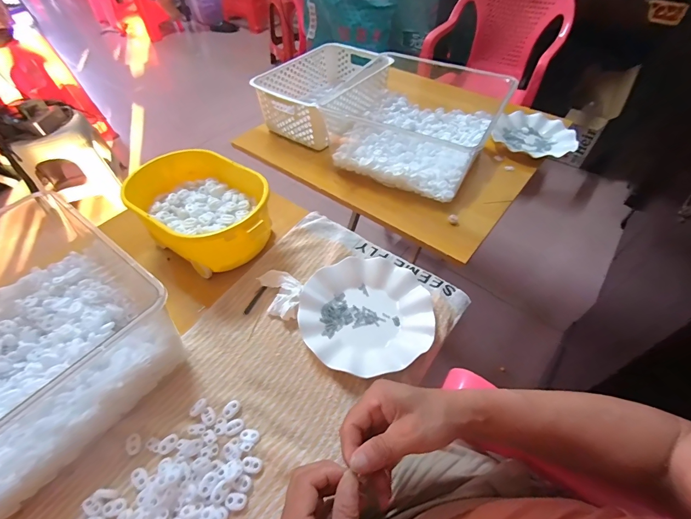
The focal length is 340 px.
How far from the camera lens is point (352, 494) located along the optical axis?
28.7 centimetres

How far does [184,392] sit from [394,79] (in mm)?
1012

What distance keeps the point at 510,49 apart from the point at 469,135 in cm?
93.5

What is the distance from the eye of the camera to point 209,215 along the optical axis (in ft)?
1.809

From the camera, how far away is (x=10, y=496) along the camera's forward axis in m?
0.318

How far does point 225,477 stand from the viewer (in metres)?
0.353

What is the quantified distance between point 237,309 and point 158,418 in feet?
0.525

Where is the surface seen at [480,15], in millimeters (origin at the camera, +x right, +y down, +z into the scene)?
(521, -942, 1314)

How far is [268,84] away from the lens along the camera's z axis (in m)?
0.780

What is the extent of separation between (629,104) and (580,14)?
1.377 feet

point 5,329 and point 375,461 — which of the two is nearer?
point 375,461

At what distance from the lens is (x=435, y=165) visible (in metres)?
0.660

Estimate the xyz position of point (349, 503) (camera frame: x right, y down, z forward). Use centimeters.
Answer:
(0.4, 20.2, 28.2)

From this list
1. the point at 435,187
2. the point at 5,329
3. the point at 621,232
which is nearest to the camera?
the point at 5,329

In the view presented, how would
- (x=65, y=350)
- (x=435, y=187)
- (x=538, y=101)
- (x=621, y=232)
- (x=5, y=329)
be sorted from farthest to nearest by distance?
1. (x=538, y=101)
2. (x=621, y=232)
3. (x=435, y=187)
4. (x=5, y=329)
5. (x=65, y=350)

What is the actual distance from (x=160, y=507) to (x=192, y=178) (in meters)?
0.492

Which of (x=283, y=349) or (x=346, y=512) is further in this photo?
(x=283, y=349)

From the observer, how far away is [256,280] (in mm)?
525

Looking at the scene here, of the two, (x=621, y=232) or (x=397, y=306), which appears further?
(x=621, y=232)

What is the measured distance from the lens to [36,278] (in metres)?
0.461

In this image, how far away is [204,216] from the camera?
1.805 feet

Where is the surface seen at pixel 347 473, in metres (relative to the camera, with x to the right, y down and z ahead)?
(0.002, 0.186, 0.296)

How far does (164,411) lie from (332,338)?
0.217 meters
